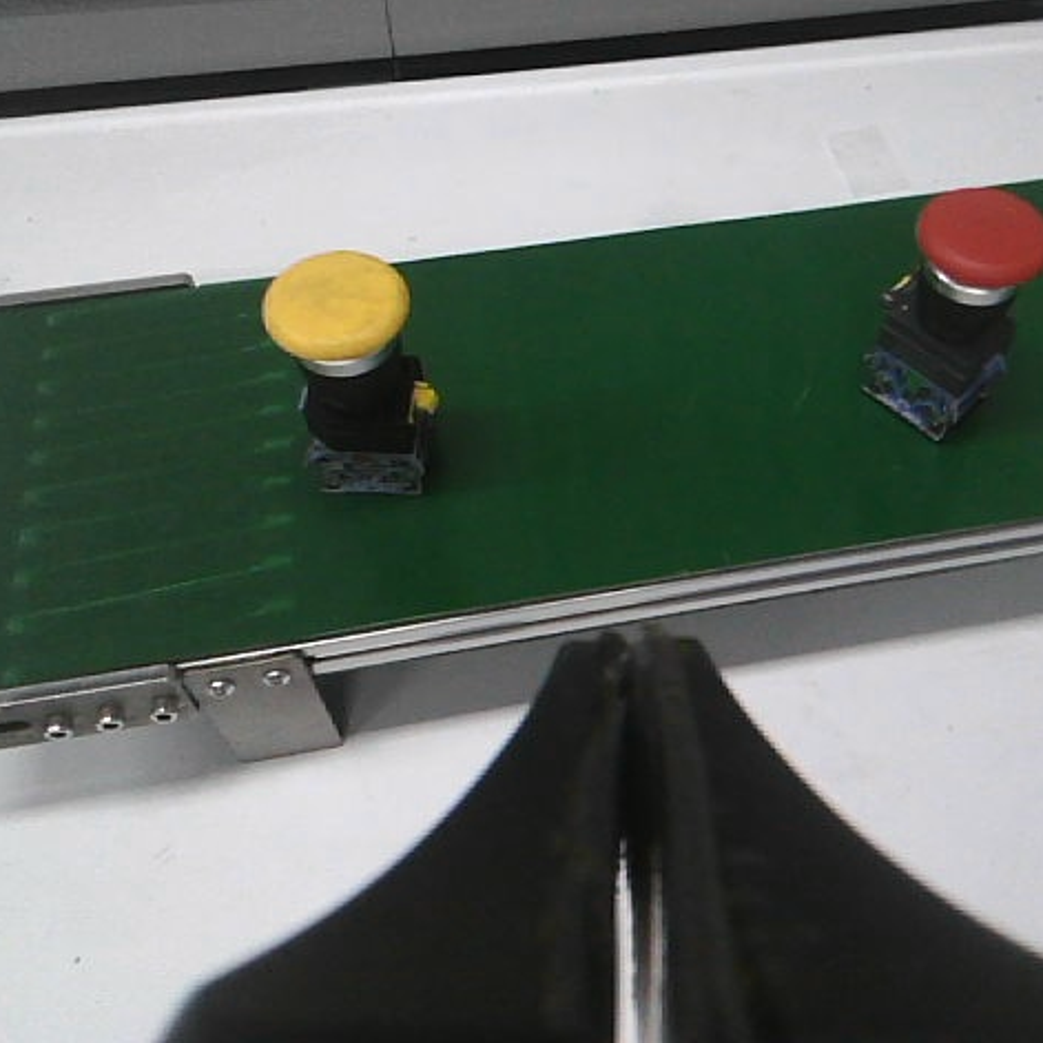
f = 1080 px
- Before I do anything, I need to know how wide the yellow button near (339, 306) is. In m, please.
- 0.037 m
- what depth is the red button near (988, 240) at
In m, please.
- 0.313 m
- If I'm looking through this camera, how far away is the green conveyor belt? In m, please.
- 0.362 m
